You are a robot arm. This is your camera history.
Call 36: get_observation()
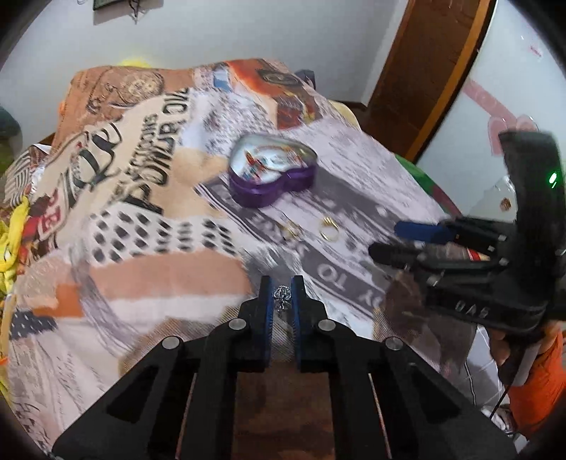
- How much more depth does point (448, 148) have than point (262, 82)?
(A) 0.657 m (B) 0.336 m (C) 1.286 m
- B
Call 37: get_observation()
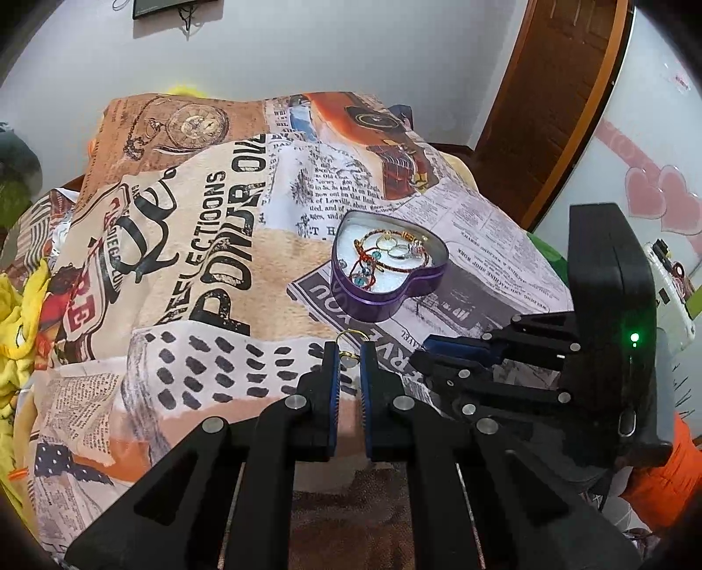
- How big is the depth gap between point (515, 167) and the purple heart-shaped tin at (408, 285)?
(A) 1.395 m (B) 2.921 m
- A
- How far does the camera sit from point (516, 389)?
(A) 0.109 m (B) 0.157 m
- A
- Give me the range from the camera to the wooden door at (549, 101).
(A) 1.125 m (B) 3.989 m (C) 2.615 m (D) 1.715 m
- A
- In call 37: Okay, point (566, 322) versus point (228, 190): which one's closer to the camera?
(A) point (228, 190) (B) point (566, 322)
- B
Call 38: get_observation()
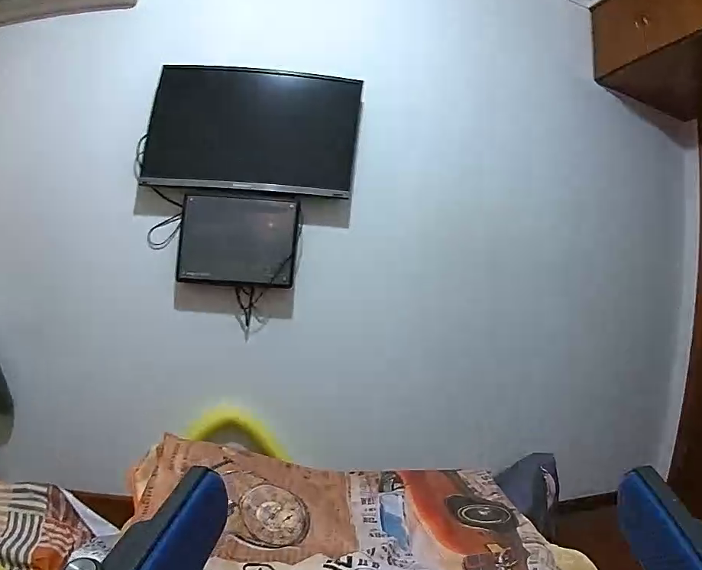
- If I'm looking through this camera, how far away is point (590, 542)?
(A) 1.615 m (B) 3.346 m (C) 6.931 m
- A
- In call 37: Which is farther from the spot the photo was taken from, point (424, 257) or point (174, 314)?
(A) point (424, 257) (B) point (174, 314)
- A
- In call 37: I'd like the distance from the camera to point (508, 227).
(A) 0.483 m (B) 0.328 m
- B
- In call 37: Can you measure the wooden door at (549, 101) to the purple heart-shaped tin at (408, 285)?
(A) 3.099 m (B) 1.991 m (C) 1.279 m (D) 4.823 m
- B
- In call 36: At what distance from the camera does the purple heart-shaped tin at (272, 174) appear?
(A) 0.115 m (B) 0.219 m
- B
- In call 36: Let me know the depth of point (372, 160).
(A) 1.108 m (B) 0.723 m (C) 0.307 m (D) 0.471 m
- C
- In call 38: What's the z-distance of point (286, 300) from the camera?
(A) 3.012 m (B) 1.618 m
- B
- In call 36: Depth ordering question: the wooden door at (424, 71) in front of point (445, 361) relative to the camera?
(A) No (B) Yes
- A
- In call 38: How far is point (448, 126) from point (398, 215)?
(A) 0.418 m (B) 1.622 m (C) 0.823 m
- A
